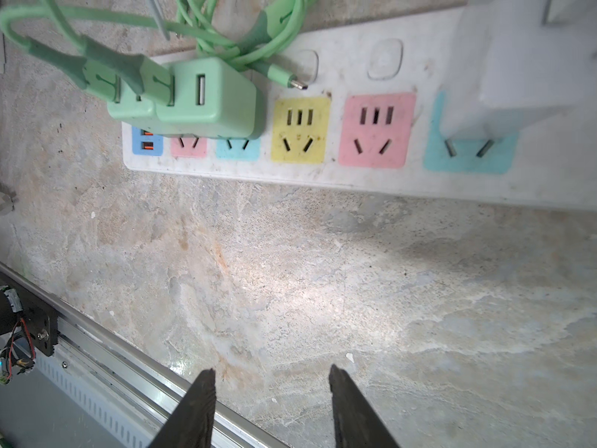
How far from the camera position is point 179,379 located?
0.813 ft

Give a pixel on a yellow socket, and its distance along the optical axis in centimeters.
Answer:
[300, 129], 15.2 centimeters

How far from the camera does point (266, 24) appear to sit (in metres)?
0.139

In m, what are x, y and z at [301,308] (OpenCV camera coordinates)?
(0.001, 0.063, 0.195)

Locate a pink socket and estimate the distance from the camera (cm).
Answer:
(377, 129), 14.0 cm

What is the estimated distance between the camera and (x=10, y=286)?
0.333 metres

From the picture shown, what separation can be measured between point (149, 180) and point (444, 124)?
0.784 ft

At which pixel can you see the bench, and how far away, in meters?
(313, 271), 0.190 meters

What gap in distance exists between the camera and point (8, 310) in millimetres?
312

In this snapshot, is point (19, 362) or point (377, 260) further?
point (19, 362)

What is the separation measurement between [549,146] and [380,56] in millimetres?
81

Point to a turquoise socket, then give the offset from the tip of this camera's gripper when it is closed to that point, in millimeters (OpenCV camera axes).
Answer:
[470, 159], offset (90, -84, 38)

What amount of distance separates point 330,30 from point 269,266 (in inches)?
5.77

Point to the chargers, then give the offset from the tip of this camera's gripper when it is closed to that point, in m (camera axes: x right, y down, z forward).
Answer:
(198, 101), offset (-0.036, -0.110, 0.027)

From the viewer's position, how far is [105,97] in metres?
0.129

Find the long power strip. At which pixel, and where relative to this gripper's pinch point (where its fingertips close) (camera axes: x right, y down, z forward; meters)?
(373, 182), offset (0.051, -0.077, 0.052)

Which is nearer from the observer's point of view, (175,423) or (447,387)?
(175,423)

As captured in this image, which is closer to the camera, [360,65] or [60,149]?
[360,65]

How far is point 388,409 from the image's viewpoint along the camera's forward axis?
181mm

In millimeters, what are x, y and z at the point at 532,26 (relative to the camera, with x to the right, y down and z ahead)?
(59, -47, 75)

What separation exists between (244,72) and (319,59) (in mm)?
48

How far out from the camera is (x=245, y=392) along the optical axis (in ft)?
0.725

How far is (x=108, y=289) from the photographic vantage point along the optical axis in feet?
0.894
